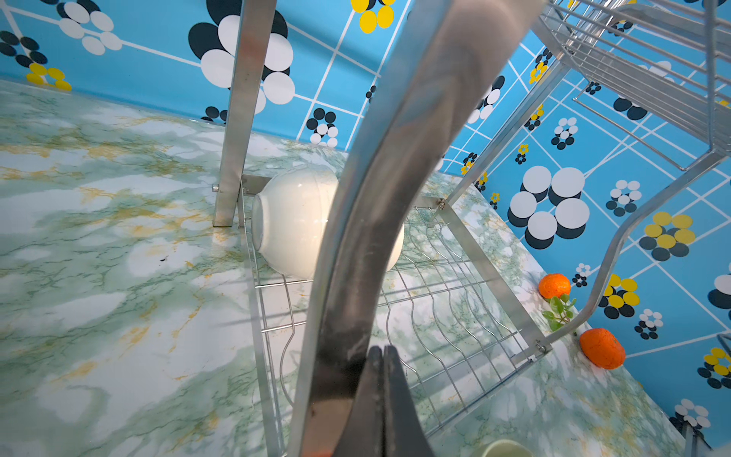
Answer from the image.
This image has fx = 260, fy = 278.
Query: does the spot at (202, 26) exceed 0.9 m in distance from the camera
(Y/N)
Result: N
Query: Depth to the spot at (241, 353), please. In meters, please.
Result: 0.241
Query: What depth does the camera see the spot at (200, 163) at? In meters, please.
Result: 0.369
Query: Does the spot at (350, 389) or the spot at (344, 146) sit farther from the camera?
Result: spot at (344, 146)
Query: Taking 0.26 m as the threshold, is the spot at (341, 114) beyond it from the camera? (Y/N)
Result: Y
